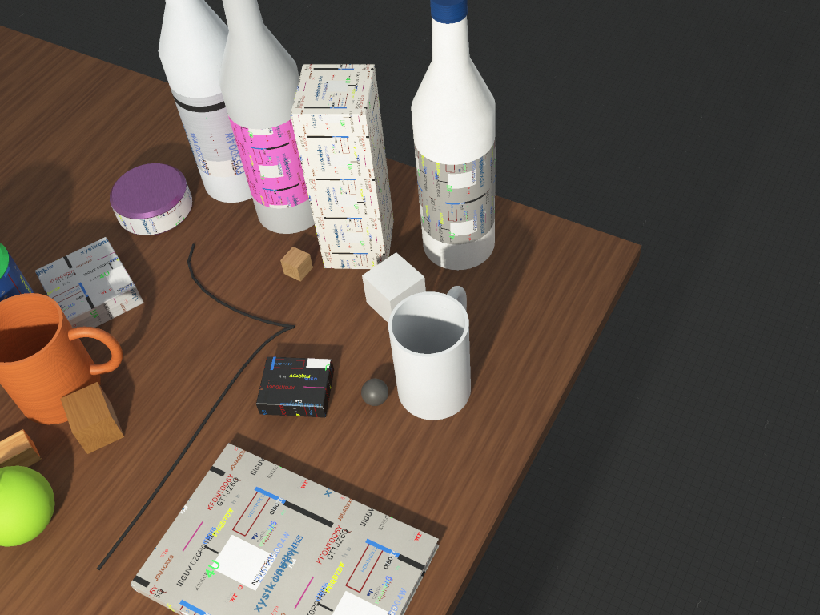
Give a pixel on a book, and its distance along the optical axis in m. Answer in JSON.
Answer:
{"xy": [282, 548], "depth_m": 0.769}

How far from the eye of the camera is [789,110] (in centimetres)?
229.4

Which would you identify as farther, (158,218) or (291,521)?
(158,218)

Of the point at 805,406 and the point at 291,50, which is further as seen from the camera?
the point at 291,50

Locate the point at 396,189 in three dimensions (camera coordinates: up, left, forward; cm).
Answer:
(13.2, 1.5, 103.5)

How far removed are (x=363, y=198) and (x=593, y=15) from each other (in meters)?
1.927

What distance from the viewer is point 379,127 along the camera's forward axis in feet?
2.883

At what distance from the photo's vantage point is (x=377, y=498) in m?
0.806

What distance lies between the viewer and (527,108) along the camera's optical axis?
236.5cm

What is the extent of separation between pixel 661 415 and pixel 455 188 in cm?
108.5

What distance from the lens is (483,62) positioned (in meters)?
2.489

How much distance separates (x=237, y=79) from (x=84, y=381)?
317 millimetres

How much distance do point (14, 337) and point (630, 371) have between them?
1.289 metres

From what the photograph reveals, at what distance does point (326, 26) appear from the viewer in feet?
8.656

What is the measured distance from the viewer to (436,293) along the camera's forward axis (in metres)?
0.809

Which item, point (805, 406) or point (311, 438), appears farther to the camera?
point (805, 406)

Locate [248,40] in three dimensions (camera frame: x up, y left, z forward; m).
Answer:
(0.241, 0.145, 0.831)

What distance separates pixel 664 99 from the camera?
2.349m

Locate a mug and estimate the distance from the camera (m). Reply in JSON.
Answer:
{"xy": [430, 333], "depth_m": 0.855}
